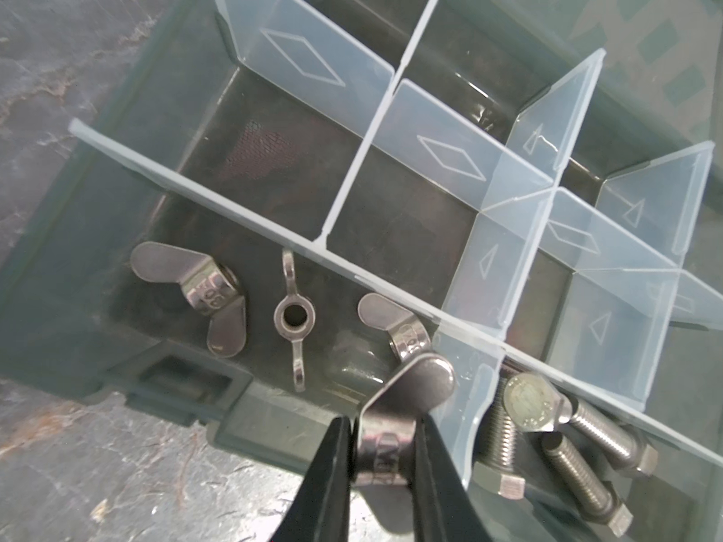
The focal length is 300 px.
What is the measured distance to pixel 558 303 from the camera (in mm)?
177

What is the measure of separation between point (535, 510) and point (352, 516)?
91 mm

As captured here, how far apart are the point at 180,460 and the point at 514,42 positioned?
0.236 metres

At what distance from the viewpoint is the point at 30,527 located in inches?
5.18

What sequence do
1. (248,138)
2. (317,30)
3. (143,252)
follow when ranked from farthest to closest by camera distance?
(248,138) → (143,252) → (317,30)

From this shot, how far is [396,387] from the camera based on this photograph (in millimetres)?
87

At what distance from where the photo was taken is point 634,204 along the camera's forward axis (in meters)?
0.157

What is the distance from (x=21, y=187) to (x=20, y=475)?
0.354ft

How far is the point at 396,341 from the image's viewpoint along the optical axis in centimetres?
14.2

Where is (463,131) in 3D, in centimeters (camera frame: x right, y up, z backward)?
(3.9, 4.9, -11.1)

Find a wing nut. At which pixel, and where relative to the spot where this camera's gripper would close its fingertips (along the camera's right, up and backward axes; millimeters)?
[399,419], offset (5, 9, 10)

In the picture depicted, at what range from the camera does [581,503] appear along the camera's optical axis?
164 millimetres

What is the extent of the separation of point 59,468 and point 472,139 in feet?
0.676

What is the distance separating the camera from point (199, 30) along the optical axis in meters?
0.115

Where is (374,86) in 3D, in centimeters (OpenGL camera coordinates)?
(0.6, 6.6, -11.4)

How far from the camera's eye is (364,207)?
0.154 m

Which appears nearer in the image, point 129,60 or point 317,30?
point 317,30

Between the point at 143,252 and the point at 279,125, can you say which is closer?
the point at 143,252
